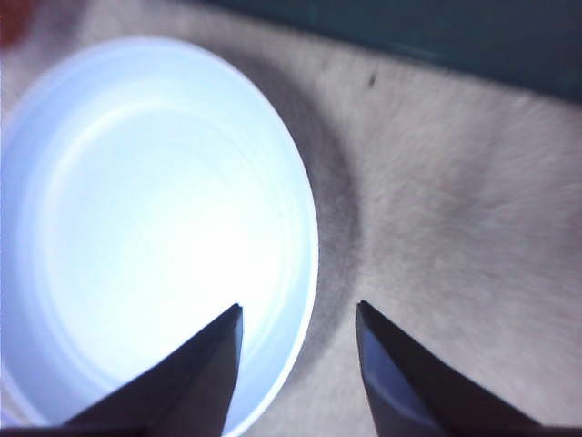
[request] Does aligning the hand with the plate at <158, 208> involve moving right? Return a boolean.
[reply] false
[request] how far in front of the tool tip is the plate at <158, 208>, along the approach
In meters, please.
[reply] 0.10
